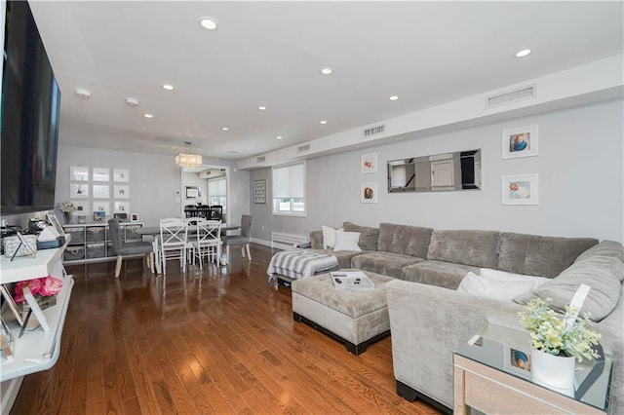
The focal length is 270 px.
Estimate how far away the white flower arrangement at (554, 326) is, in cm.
98.5
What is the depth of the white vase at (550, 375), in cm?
98.8
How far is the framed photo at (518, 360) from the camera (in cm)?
114.6
